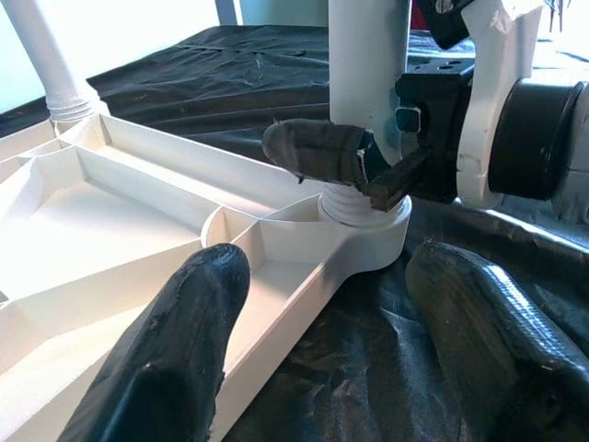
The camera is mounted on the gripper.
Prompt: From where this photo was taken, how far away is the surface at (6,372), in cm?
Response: 19.2cm.

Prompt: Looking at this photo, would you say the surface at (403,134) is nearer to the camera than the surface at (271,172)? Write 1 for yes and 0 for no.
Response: 1

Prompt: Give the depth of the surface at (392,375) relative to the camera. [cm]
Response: 17.1cm.

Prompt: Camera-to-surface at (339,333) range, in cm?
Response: 19.1cm.

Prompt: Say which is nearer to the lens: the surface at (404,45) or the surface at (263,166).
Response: The surface at (404,45).

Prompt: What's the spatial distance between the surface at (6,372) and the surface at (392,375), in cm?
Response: 19.4cm.

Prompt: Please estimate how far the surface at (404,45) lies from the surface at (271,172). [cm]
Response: 12.1cm.

